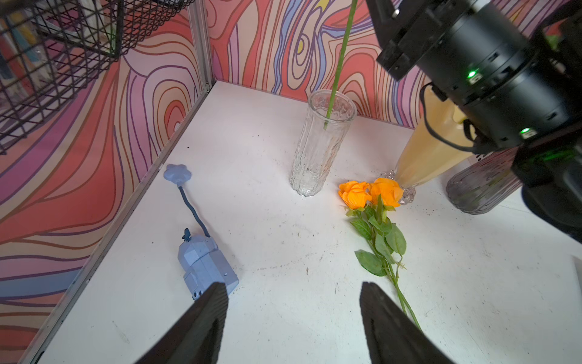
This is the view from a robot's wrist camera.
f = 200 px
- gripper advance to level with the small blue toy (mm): 142
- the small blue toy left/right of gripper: left
